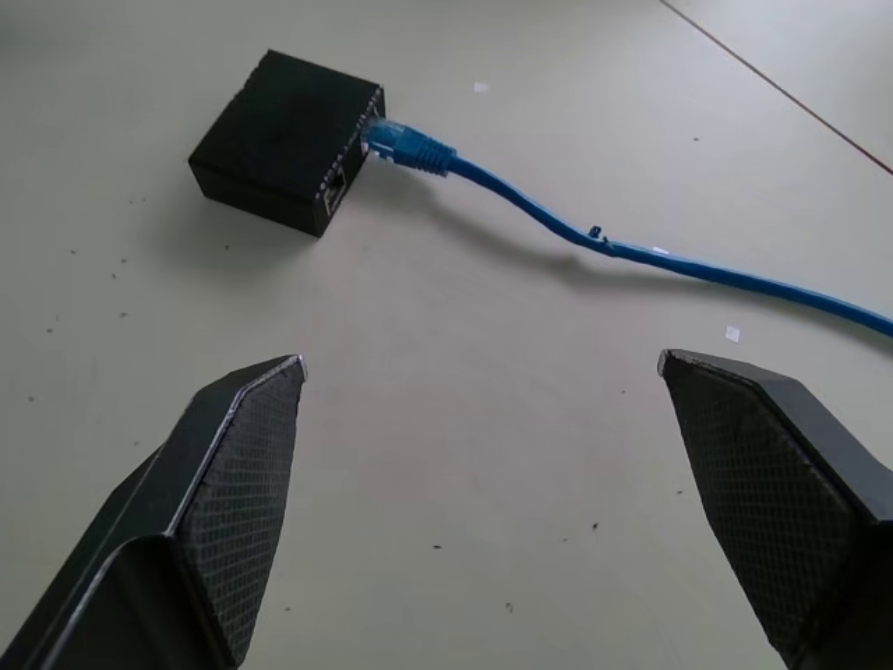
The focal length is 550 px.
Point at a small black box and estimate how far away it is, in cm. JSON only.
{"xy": [281, 157], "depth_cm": 18.0}
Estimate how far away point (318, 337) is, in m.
0.177
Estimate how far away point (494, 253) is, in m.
0.193
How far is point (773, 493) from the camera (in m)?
0.070
